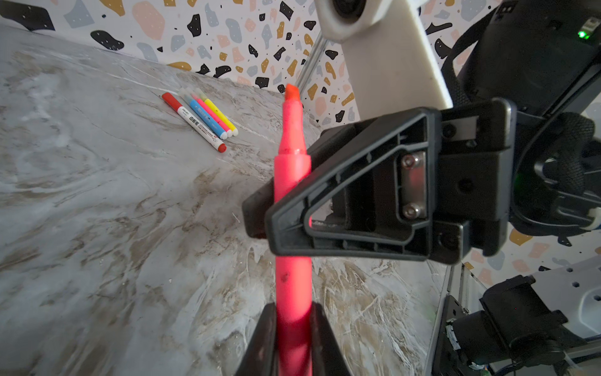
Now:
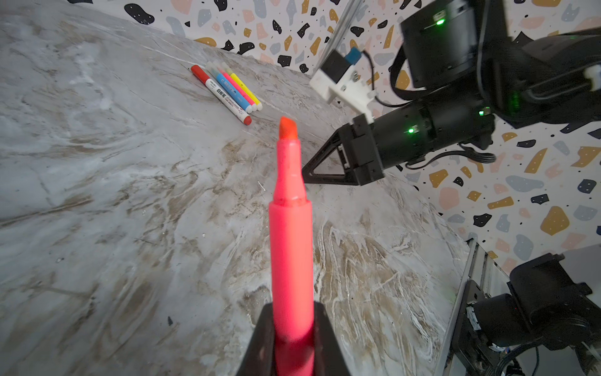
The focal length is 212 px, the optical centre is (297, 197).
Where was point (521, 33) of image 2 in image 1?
hidden
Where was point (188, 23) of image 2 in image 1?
[160, 49]
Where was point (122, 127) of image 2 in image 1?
[81, 166]
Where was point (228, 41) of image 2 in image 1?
[204, 65]
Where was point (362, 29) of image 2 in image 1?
[336, 53]
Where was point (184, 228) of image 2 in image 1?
[148, 275]
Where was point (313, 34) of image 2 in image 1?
[289, 57]
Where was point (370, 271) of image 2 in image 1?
[349, 299]
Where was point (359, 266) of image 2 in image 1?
[339, 295]
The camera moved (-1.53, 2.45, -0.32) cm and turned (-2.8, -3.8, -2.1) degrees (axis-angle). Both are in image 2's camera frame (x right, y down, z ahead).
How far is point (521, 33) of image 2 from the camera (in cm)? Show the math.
In image 1: hidden, so can't triangulate
Estimated depth ≈ 48.4 cm
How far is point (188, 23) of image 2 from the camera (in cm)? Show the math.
In image 1: (160, 49)
Lens distortion: small, but non-square pixels can throw off triangulation
Estimated depth ≈ 48.7 cm
